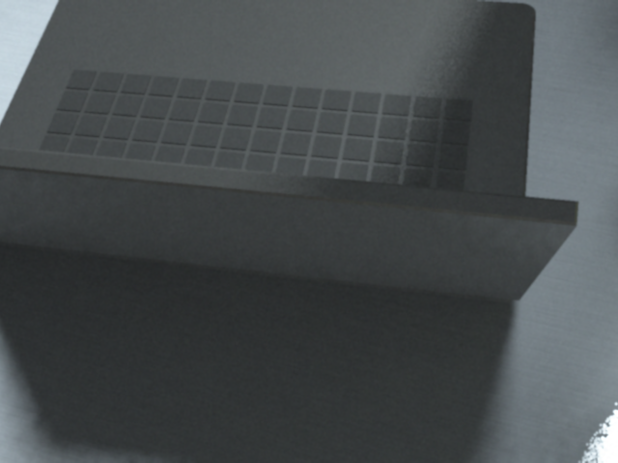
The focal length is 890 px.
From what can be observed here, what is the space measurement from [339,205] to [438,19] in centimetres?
33.4

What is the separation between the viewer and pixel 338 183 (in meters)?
0.29

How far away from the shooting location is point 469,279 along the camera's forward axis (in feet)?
1.39

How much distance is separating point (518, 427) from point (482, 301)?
0.07m

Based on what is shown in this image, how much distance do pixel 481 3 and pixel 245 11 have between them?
16.0 centimetres

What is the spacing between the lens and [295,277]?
1.645 ft

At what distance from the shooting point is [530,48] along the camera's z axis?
57.3 cm

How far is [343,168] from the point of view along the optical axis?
1.738ft

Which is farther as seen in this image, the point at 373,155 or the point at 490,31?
the point at 490,31

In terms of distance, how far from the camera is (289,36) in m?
0.60

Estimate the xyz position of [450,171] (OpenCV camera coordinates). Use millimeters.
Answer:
(83, -35, 524)

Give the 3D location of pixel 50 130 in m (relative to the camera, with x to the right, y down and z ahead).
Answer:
(-0.164, -0.064, 0.565)

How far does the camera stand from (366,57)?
0.58 metres

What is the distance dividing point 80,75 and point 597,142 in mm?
334

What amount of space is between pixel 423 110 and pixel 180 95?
15.6 centimetres

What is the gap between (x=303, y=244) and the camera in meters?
0.39

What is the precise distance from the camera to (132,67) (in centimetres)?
59.2

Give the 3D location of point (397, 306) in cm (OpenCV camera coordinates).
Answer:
(4.9, 4.1, 49.0)

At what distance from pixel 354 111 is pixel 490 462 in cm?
23.0
